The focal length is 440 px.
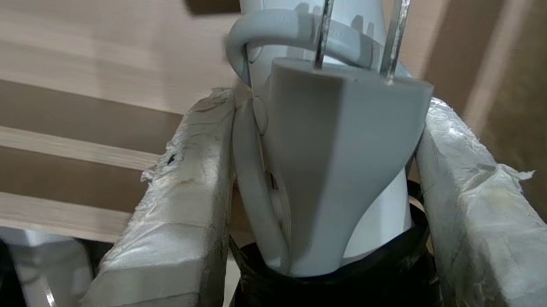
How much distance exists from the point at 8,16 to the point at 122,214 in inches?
10.68

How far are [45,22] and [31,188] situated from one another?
20.9 cm

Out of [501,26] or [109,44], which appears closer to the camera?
[501,26]

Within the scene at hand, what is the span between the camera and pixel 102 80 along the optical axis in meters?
0.480

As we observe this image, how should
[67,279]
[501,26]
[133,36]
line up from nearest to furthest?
[501,26] < [133,36] < [67,279]

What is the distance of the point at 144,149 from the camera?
40.4cm

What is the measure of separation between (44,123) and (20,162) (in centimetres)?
5.6

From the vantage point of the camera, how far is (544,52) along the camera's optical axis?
1.509 ft

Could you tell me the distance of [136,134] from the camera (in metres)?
0.430

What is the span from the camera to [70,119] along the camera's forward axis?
425mm

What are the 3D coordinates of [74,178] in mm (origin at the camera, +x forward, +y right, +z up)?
(361, -160, -20)

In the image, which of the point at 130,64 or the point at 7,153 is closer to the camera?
the point at 7,153

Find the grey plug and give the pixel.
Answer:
(340, 136)

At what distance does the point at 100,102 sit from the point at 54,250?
0.742 ft

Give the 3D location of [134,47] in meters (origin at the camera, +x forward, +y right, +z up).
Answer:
(0.469, -0.148, 0.114)

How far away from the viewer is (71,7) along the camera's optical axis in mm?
451

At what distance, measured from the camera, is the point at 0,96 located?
0.439 m

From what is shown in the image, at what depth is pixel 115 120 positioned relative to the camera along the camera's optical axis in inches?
17.65
